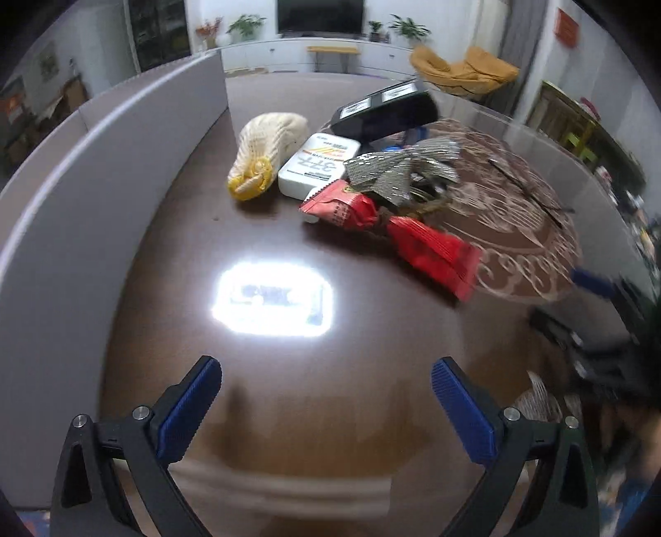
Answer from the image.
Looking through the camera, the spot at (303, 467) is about 4 in away.
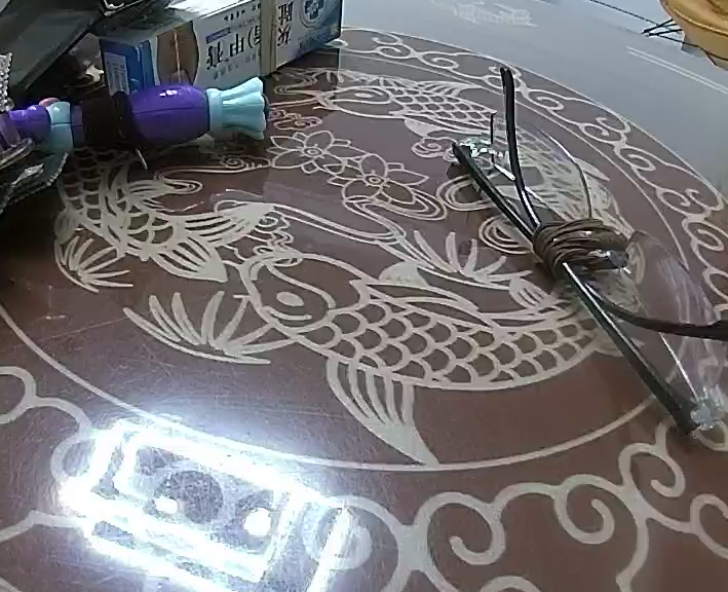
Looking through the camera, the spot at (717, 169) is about 10 in away.
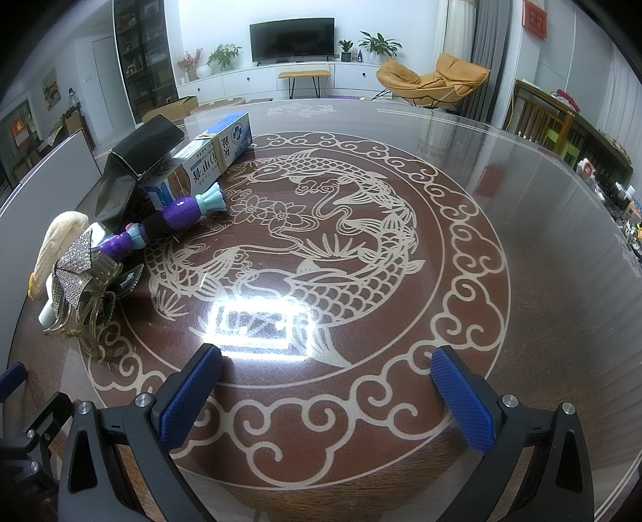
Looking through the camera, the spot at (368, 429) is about 4 in away.
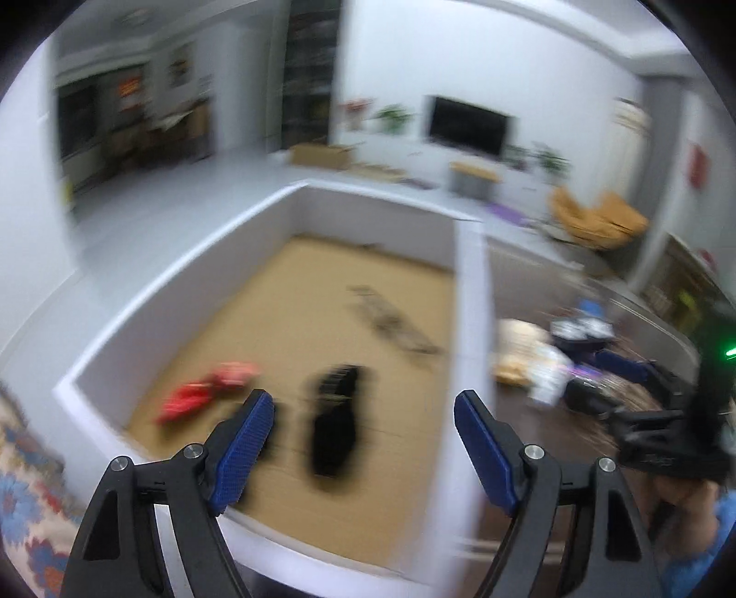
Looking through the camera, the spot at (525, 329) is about 13 in away.
